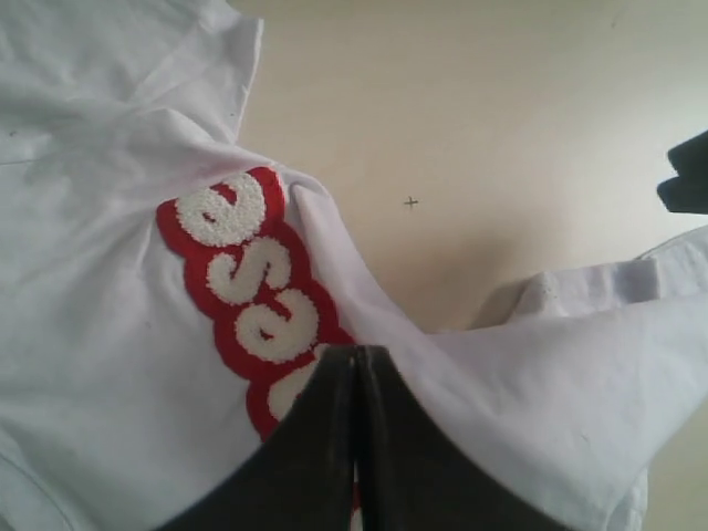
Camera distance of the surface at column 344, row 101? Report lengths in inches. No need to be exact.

14 in.

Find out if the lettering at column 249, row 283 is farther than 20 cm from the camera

yes

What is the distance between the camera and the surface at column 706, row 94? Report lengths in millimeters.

About 436 mm.

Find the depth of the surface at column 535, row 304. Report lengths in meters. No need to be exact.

0.34 m or so.

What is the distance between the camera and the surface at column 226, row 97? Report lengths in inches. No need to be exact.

Around 13 in.

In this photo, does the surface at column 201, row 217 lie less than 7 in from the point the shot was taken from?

no

